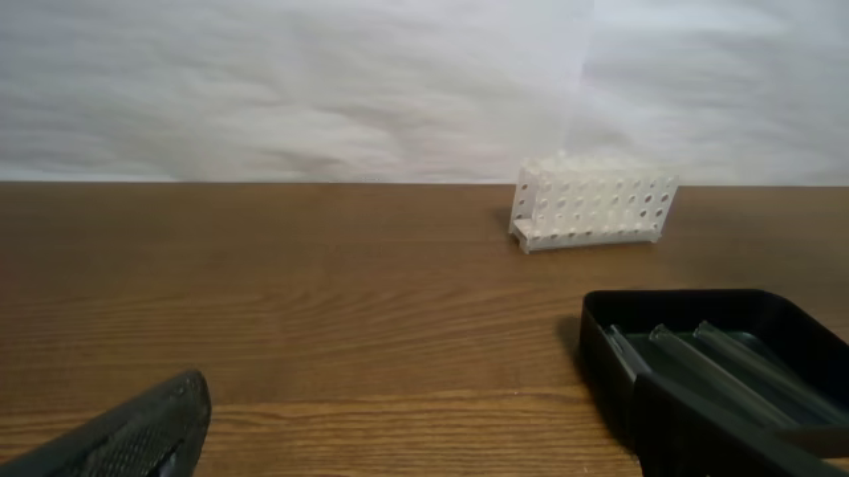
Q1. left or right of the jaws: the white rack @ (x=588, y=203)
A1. right

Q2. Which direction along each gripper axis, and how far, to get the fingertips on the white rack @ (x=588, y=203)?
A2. right 176 millimeters, down 97 millimeters and forward 369 millimeters

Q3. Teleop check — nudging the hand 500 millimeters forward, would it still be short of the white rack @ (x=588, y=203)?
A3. no

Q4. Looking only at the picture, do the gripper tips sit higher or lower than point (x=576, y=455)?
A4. higher

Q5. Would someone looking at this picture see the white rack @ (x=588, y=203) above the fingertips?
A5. yes

